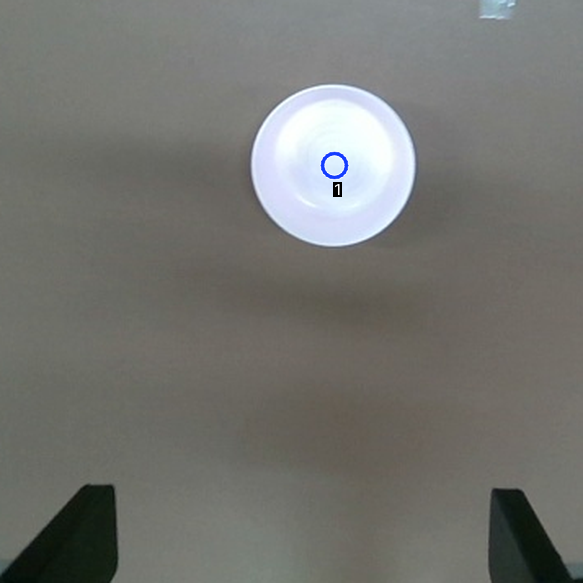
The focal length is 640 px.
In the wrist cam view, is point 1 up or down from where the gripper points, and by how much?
Approximately 0.107 m up.
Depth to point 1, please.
0.512 m.
